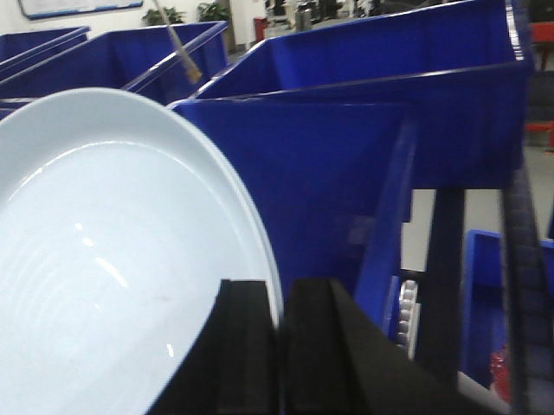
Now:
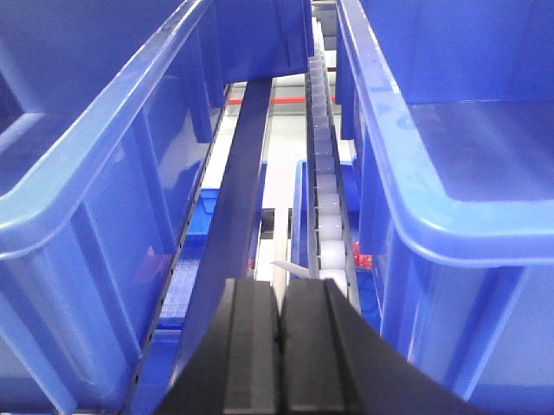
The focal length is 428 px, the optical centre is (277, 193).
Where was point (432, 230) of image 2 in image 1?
out of view
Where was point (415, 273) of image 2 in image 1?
out of view
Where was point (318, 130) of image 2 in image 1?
[521, 265]
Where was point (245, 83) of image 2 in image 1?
[432, 189]
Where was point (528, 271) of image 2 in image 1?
out of view
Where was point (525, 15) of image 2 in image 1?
out of view
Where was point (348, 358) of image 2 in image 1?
on the gripper
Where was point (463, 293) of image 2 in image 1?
out of view
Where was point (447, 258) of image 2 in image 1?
out of view
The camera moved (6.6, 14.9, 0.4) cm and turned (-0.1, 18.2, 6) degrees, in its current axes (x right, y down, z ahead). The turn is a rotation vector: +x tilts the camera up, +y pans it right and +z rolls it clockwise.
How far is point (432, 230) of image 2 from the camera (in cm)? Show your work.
Match in image 1: out of view, so can't triangulate
Estimated depth ~ 15.0 cm
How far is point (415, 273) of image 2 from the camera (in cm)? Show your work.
Match in image 1: out of view, so can't triangulate
Estimated depth ~ 19.2 cm
